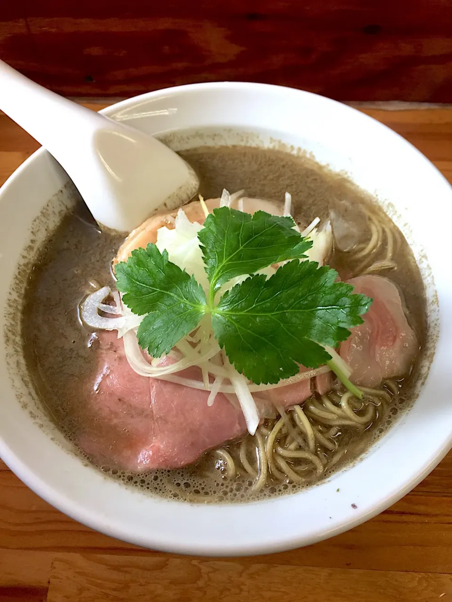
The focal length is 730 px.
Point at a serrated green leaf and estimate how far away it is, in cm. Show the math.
Pixel: (286, 320)
Edge pixels: (219, 344), (364, 296)
Size in pixels = sqrt((364 - 219)**2 + (344 - 296)**2) = 153 px
Physical size ~ 5.8 cm
Distance = focal length * physical size / size in pixels = 730 * 5.8 / 153 = 27.7 cm
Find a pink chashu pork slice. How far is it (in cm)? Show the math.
Pixel: (161, 414)
Edge pixels: (84, 415), (329, 386)
Size in pixels = sqrt((329 - 84)**2 + (415 - 386)**2) = 247 px
Physical size ~ 10.4 cm
Distance = focal length * physical size / size in pixels = 730 * 10.4 / 247 = 30.7 cm
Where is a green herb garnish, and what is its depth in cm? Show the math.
Pixel: (249, 304)
Edge pixels: (116, 274), (359, 315)
Size in pixels = sqrt((359 - 116)**2 + (315 - 274)**2) = 246 px
Physical size ~ 9.5 cm
Distance = focal length * physical size / size in pixels = 730 * 9.5 / 246 = 28.2 cm
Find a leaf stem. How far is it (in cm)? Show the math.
Pixel: (344, 379)
Edge pixels: (328, 361), (361, 399)
Size in pixels = sqrt((361 - 328)**2 + (399 - 361)**2) = 50 px
Physical size ~ 2.1 cm
Distance = focal length * physical size / size in pixels = 730 * 2.1 / 50 = 30.7 cm
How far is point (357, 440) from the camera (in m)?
0.303
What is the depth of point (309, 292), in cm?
27.6
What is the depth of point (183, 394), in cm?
30.7
